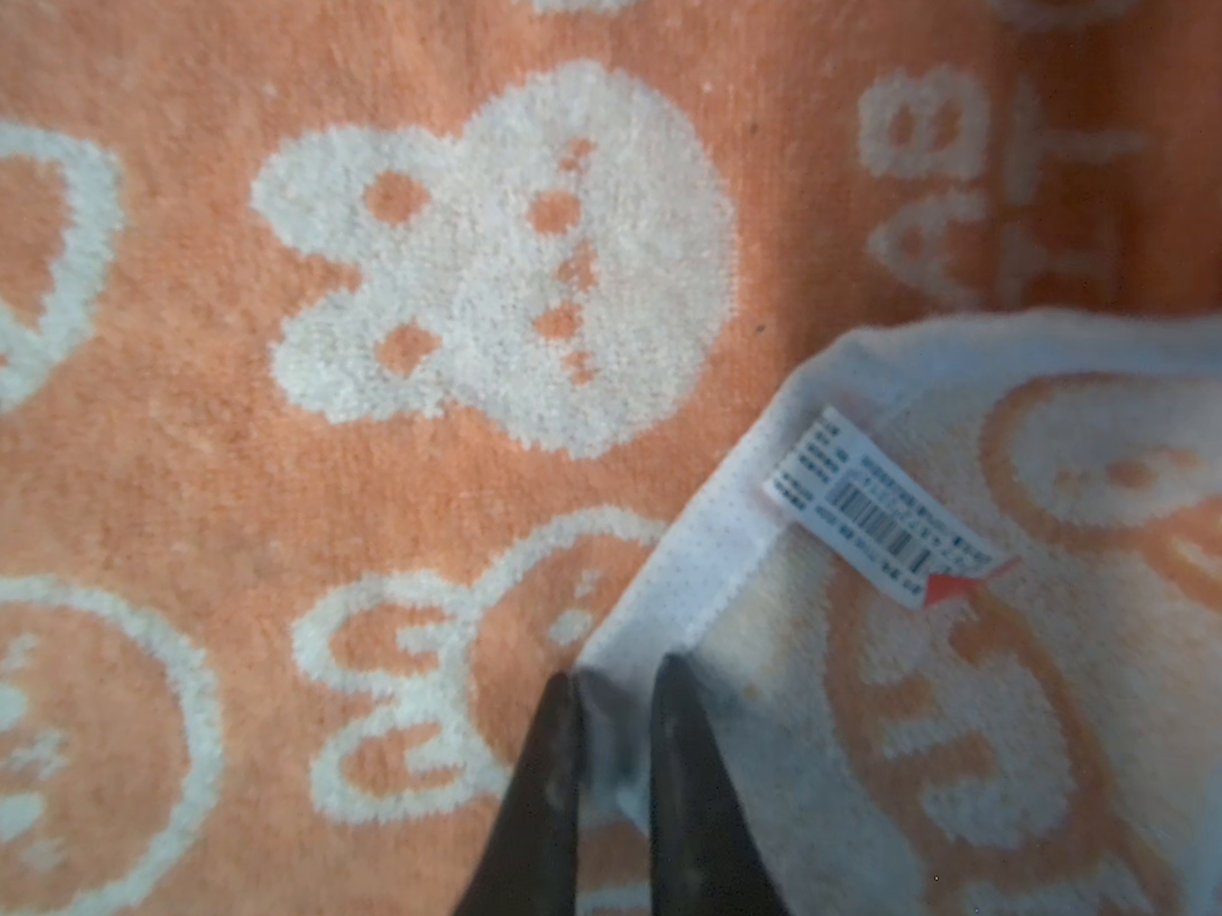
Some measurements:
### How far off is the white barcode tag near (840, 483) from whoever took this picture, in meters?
About 0.097 meters.

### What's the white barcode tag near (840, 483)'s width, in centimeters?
Best guess: 1.6 centimeters.

